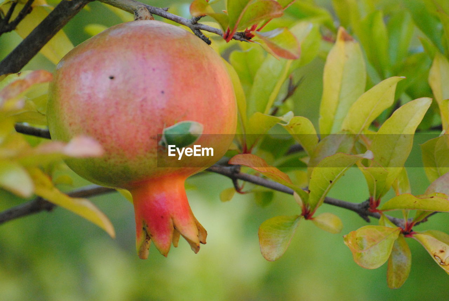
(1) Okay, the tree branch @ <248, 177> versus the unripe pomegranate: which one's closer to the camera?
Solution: the unripe pomegranate
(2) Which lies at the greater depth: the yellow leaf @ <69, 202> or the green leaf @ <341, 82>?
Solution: the green leaf
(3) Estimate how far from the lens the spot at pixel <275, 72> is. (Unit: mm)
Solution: around 314 mm
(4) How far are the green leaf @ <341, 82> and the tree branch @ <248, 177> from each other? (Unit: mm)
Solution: around 68 mm
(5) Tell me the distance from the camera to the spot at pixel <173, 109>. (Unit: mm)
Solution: around 214 mm
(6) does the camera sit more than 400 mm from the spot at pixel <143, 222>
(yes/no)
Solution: no
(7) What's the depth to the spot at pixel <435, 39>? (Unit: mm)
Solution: around 373 mm
